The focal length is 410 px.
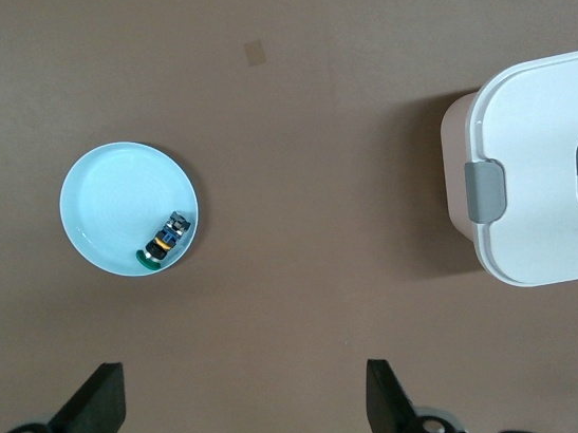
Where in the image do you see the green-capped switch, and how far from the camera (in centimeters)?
(163, 246), 53.6 centimeters

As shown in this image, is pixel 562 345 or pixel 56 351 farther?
pixel 562 345

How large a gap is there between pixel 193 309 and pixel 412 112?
0.415 meters

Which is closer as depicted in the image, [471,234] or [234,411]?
[471,234]

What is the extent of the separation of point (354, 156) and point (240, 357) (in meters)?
0.341

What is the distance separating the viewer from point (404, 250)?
59.7 cm

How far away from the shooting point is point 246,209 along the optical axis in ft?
1.871

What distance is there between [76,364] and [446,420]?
25.13 inches

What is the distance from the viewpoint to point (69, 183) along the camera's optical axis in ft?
1.747

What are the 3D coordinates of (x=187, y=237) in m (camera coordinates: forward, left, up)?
(0.560, 0.140, -0.028)

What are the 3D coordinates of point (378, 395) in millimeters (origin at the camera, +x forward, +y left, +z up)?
(132, -29, -57)

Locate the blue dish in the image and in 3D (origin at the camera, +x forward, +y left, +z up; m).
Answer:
(103, 189), at (0.550, 0.255, 0.037)

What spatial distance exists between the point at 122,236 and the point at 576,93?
0.559 metres

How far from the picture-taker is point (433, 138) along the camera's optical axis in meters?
0.565

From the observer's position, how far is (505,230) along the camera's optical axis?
0.433 m

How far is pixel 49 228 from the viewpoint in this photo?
0.558 m

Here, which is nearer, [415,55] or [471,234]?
[471,234]

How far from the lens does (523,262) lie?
0.442 metres

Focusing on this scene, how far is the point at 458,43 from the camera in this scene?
0.541 meters

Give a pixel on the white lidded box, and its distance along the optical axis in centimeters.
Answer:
(535,167), 42.1 centimeters
